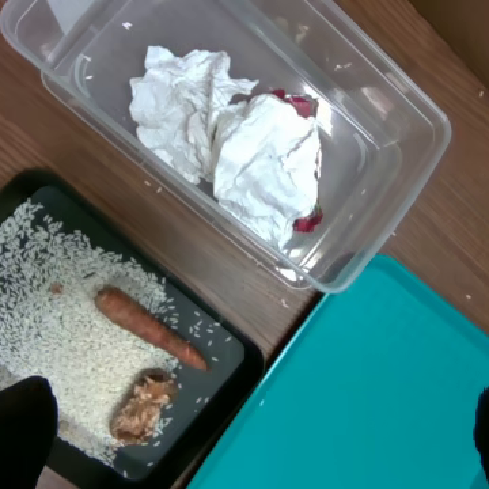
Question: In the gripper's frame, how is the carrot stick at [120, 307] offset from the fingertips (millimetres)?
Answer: Left 129 millimetres, down 145 millimetres, forward 250 millimetres

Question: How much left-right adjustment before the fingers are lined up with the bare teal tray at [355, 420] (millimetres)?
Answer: Right 92 millimetres

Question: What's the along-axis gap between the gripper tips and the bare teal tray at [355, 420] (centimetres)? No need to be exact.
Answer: Approximately 27 centimetres

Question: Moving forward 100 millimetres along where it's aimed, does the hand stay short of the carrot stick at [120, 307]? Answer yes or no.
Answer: Yes

